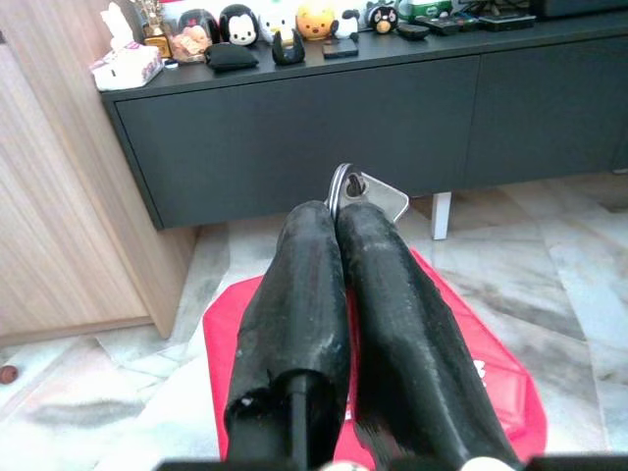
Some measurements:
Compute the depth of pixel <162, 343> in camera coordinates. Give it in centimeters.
98 centimeters
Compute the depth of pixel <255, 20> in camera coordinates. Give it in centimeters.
106 centimeters
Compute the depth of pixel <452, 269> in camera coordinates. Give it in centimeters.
109 centimeters
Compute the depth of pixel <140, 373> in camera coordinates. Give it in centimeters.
92 centimeters
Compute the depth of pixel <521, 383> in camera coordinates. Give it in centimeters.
33 centimeters
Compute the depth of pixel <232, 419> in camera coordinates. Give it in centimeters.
6 centimeters
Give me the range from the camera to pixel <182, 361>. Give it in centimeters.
93 centimeters
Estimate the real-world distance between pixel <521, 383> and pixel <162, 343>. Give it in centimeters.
87 centimeters
